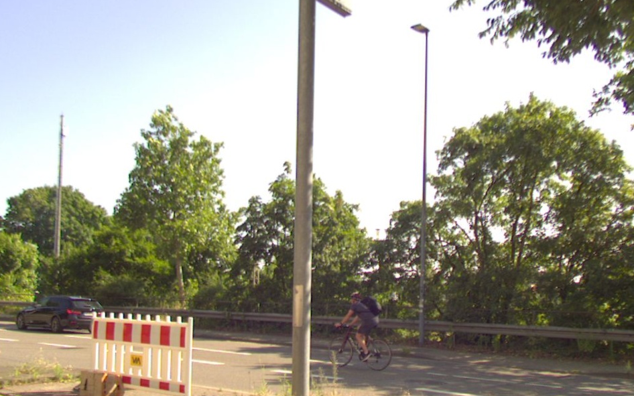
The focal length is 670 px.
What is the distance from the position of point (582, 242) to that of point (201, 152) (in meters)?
19.2

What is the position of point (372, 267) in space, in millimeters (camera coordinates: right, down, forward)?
(2094, 2566, 25157)

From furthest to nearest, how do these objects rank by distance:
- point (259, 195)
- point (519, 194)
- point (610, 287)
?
point (259, 195) > point (519, 194) > point (610, 287)

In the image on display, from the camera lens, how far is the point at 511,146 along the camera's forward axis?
836 inches

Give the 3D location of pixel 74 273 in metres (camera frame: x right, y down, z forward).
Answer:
(-13.37, 4.02, 36.23)

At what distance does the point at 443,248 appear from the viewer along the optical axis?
25.4 metres

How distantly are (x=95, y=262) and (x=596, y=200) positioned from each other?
25209 mm

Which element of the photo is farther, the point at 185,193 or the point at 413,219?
the point at 185,193

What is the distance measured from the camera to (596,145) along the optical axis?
69.8 ft

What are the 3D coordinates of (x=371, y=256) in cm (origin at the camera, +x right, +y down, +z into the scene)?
(202, 215, 2476)

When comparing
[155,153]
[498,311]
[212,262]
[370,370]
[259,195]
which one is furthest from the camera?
[212,262]

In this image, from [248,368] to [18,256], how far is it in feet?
121

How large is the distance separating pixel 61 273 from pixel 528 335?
2749 cm

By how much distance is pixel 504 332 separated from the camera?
63.7 ft

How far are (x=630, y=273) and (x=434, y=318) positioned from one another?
614cm

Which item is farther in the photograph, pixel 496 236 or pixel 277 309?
pixel 277 309

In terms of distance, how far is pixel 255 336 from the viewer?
23427 millimetres

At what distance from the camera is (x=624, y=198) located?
71.2 feet

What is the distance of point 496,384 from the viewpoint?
38.3 ft

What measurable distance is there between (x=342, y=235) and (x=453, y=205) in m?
5.25

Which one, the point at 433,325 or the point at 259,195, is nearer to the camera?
the point at 433,325

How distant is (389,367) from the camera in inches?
559

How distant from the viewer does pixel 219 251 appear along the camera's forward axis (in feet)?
116
